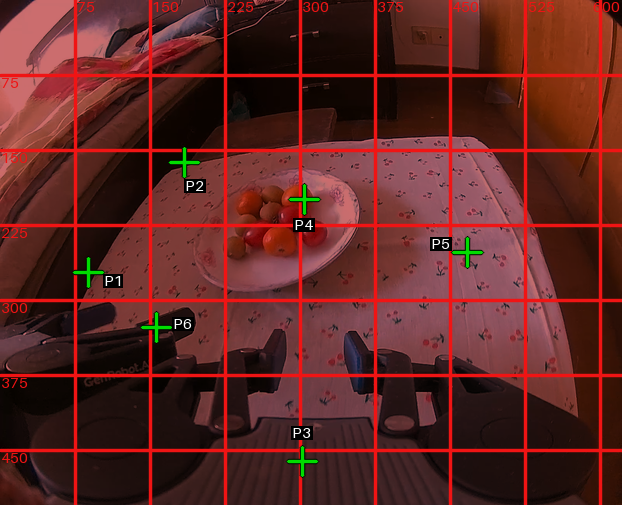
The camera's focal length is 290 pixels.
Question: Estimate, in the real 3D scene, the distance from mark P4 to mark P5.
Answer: 7.3 inches

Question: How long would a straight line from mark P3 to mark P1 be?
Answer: I'd say 18.9 inches.

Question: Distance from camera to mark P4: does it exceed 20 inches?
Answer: no

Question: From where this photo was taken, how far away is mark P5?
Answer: That's 10.5 inches.

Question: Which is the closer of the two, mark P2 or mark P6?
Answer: That would be mark P6.

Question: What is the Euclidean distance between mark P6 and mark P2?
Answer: It's about 24.7 inches.

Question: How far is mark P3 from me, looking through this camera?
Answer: Estimated at 1.8 inches.

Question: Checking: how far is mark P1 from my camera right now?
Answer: 14.3 inches from the camera.

